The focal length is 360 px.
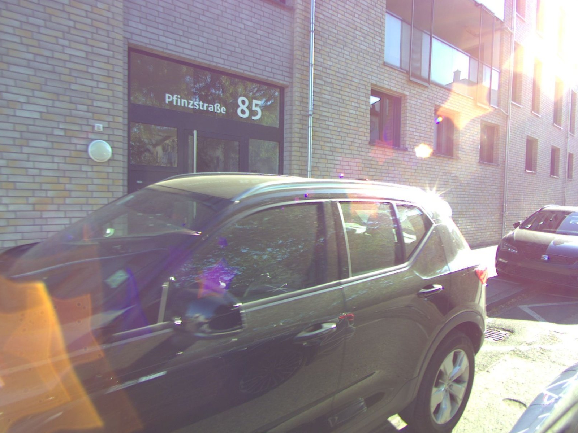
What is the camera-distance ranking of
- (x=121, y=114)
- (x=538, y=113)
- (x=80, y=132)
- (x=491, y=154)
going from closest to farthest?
(x=80, y=132) < (x=121, y=114) < (x=491, y=154) < (x=538, y=113)

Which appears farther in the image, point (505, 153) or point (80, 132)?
point (505, 153)

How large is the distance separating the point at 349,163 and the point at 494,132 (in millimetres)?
7425

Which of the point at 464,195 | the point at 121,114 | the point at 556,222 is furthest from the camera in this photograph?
the point at 464,195

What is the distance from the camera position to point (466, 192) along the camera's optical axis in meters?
10.8

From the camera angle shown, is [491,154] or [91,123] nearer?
[91,123]

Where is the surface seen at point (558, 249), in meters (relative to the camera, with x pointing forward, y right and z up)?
(6.40, 4.55, -0.54)

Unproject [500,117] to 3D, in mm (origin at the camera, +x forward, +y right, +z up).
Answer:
(12043, 6802, 3090)

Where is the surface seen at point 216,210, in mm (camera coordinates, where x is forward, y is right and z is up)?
(1568, -324, 25)

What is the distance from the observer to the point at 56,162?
4160 mm

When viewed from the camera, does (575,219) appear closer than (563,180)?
Yes

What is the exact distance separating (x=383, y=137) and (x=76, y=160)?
6.62 meters

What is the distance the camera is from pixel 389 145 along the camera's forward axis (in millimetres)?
8369

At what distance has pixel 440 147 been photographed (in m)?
10.2

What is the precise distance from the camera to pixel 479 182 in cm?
1130

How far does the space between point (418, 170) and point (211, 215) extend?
8.51 meters

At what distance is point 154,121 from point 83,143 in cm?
112

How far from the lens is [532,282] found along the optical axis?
6.96 meters

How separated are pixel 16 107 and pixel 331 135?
201 inches

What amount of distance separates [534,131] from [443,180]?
6814mm

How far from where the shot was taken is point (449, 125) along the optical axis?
34.9 ft

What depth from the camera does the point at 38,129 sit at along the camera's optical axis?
403 centimetres

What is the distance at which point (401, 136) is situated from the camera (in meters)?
8.89
